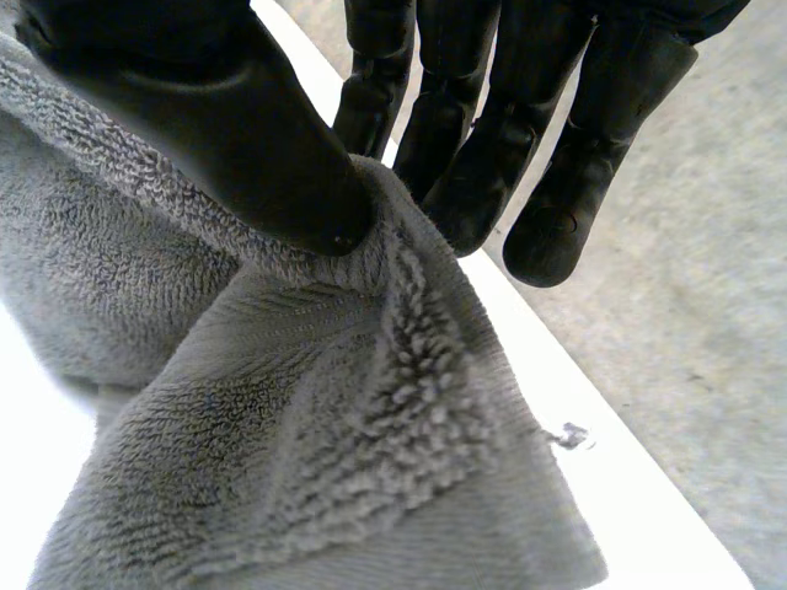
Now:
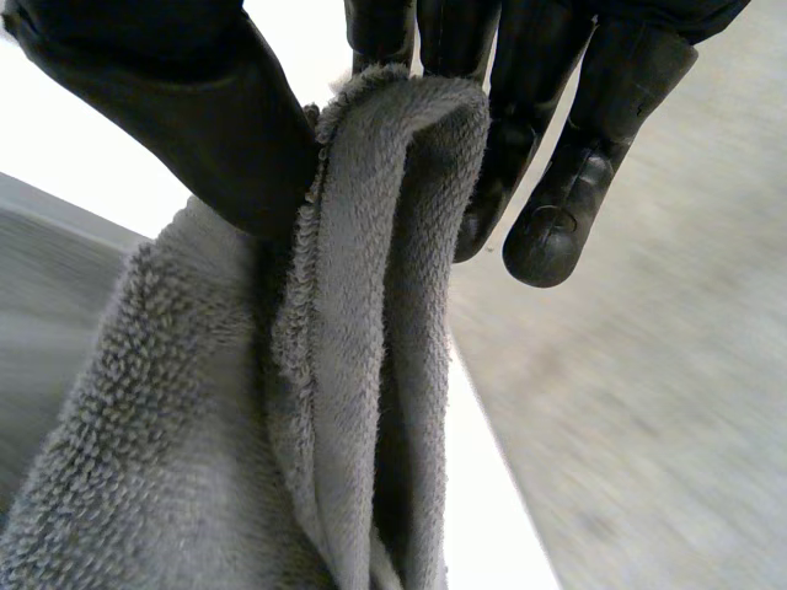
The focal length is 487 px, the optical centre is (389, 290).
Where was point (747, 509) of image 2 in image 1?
[662, 210]
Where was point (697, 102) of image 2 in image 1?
out of view
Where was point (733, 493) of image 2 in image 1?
[651, 202]
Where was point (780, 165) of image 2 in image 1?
out of view
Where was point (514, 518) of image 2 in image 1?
[494, 283]
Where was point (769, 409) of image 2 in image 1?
[665, 126]
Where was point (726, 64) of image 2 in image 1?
out of view
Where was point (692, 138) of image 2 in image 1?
out of view
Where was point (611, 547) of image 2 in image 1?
[574, 281]
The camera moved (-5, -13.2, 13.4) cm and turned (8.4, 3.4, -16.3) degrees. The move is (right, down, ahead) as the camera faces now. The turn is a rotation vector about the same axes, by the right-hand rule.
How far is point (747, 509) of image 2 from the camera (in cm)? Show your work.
Same point in image 1: (662, 210)
Lens distortion: small
With the camera's turn undone = (662, 210) rotated by (-8.4, -3.4, 16.3) degrees = (626, 355)
Parallax in y = 355 − 509 = -154 px
Pixels from centre = 355 − 290 = 65 px
Depth = (focal length × move down − pixels from centre × move ahead) / parallax = (487 × (-13.2) − 65 × 13.4) / (-154) = (-6428.4 − 871) / (-154) = -7299.4 / (-154) = 47.4 cm
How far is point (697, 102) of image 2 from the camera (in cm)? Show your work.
Same point in image 1: out of view, so can't triangulate
Depth ≈ 55.2 cm
